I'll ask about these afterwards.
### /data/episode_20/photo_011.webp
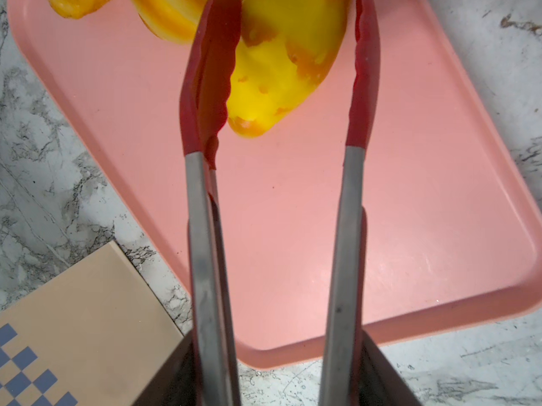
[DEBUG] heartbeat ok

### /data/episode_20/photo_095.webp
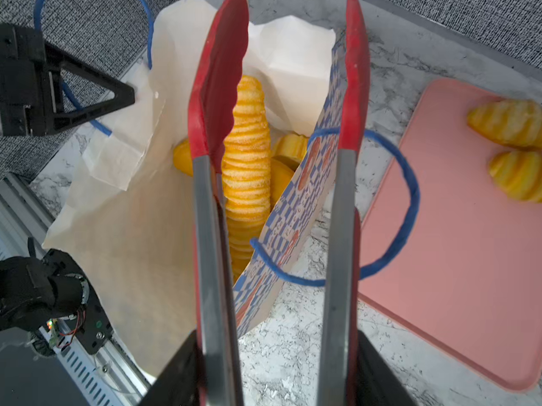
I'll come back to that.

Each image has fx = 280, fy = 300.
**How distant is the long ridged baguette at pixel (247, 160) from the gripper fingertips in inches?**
9.3

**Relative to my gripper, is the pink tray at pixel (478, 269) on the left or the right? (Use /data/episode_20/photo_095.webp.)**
right

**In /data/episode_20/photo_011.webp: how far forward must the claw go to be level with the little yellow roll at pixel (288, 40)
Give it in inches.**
3.4

